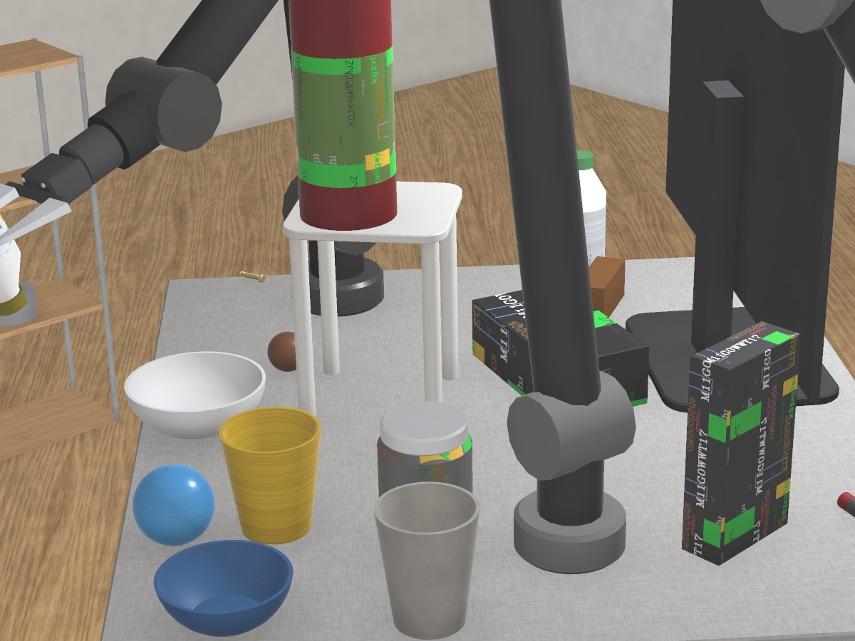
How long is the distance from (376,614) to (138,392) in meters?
0.41

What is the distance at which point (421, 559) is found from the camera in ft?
4.13

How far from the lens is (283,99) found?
17.346 feet

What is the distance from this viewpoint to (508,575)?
137.8cm

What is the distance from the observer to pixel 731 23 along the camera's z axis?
1.63m

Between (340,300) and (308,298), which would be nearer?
(308,298)

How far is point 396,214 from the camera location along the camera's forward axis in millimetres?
1568

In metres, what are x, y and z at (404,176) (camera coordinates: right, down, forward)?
(-0.064, -0.397, 4.796)

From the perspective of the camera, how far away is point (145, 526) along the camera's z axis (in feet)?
4.60

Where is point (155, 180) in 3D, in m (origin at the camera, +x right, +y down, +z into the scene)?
(-0.749, -0.386, 4.806)

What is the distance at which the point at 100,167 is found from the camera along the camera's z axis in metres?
1.60

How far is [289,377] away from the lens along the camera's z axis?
67.71 inches

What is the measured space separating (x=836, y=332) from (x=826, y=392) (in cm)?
219.1

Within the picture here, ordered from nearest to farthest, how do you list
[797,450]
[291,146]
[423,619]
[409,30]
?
1. [423,619]
2. [797,450]
3. [291,146]
4. [409,30]

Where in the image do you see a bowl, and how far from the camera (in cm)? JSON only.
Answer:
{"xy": [194, 392], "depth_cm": 166.6}

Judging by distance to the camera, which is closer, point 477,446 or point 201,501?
point 201,501

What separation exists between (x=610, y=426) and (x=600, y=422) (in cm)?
1.2

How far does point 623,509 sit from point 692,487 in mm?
61
